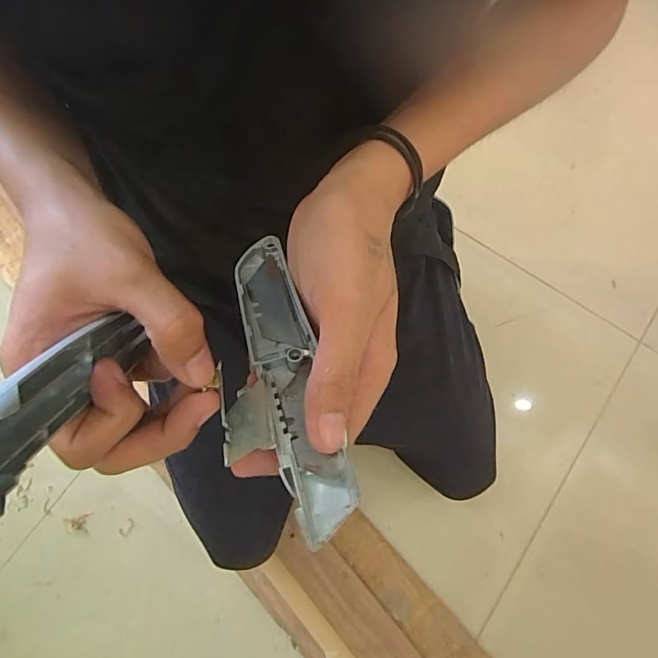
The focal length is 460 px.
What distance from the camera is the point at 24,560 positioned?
2.144 feet

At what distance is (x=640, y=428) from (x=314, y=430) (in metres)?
0.72

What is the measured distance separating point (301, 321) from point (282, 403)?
0.04 m

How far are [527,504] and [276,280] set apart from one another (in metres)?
0.62

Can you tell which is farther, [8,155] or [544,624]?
[544,624]

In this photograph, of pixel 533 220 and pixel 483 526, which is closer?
pixel 483 526

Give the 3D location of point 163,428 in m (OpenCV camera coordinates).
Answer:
(-0.065, 0.039, 0.180)

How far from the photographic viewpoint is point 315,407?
179mm

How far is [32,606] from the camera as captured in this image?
2.090 ft

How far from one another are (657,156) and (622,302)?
0.30 m

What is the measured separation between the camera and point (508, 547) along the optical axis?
67.0 centimetres

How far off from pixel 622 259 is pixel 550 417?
12.21 inches

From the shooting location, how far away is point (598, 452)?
69.9 cm

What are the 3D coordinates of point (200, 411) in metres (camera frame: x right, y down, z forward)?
(-0.051, 0.033, 0.183)

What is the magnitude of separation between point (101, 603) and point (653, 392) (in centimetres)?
87.2

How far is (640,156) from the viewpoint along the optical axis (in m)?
0.84

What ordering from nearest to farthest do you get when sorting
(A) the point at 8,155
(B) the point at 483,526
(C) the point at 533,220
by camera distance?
(A) the point at 8,155 → (B) the point at 483,526 → (C) the point at 533,220

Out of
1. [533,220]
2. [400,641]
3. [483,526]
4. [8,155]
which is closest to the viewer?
[8,155]

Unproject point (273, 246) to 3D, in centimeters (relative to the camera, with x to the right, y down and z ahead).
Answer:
(-3.0, -4.3, 24.3)

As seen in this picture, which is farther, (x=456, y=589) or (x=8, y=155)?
(x=456, y=589)

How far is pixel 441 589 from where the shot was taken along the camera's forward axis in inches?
25.25

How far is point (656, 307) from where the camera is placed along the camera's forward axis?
760mm

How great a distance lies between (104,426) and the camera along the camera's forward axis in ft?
0.53
